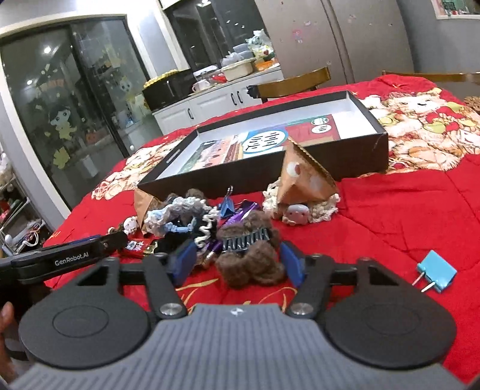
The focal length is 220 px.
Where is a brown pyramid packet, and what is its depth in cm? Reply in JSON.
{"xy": [305, 182], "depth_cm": 17.0}
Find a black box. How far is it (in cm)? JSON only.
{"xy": [347, 157], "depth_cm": 19.7}
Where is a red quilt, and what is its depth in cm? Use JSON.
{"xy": [390, 218], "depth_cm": 14.7}
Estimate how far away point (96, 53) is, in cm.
157.2
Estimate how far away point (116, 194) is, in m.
0.444
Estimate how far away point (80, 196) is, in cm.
145.6
